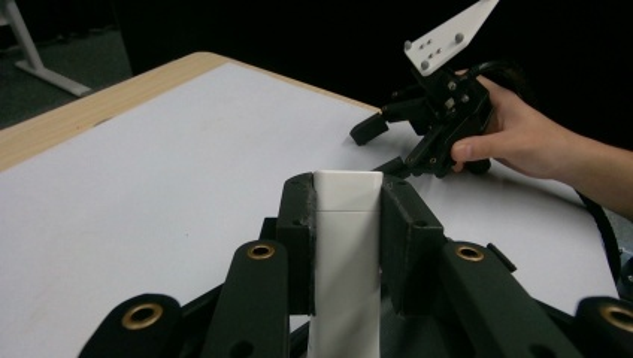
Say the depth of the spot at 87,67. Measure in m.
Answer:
It's 1.750 meters away.
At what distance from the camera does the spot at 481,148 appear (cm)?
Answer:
Its depth is about 27.8 centimeters.
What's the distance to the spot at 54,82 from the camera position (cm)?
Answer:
Depth: 156.8 centimeters.
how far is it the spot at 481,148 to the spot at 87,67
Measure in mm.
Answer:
It comes to 2104 millimeters.
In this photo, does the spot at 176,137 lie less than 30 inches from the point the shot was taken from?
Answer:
Yep.
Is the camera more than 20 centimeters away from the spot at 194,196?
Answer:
Yep.
